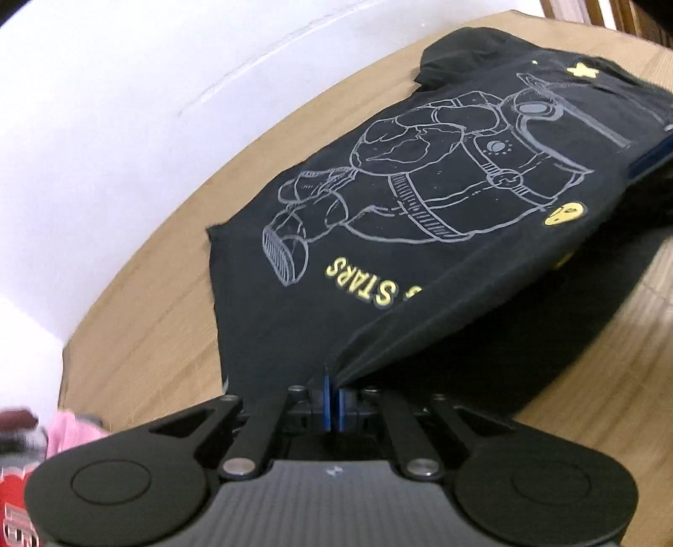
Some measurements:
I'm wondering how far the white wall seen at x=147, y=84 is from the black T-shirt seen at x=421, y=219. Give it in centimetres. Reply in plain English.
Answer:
The estimated distance from the white wall seen at x=147, y=84 to the black T-shirt seen at x=421, y=219 is 57.6 cm.
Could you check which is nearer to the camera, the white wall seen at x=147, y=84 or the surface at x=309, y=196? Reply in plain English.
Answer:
Out of the white wall seen at x=147, y=84 and the surface at x=309, y=196, closest to the camera is the surface at x=309, y=196.
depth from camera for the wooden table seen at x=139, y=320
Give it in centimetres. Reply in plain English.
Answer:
The camera depth at the wooden table seen at x=139, y=320 is 41.2 cm.
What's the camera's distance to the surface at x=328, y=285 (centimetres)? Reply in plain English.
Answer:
Looking through the camera, the surface at x=328, y=285 is about 26.1 cm away.
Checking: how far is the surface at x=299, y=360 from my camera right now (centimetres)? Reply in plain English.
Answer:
The camera's distance to the surface at x=299, y=360 comes out to 23.1 cm.
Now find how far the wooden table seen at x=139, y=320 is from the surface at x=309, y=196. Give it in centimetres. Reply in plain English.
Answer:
The real-world distance between the surface at x=309, y=196 and the wooden table seen at x=139, y=320 is approximately 31.5 cm.
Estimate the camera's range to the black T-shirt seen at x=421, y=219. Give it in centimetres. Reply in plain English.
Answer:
The black T-shirt seen at x=421, y=219 has a depth from the camera of 25.1 cm.
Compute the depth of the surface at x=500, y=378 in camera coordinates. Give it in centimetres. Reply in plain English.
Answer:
The surface at x=500, y=378 lies at roughly 15.4 cm from the camera.
